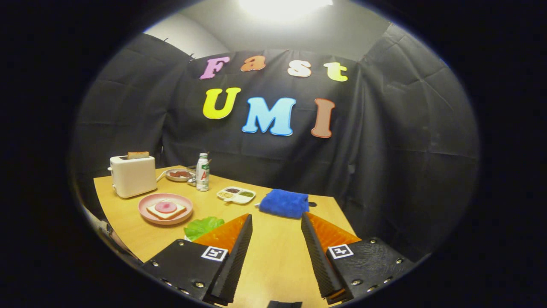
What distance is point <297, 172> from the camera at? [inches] 27.0 in.
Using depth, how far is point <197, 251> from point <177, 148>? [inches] 41.7 in.
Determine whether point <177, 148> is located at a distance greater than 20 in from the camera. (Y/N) Y.
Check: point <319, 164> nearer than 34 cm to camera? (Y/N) N.
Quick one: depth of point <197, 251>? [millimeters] 46 mm.
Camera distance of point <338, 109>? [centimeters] 62.8 cm.
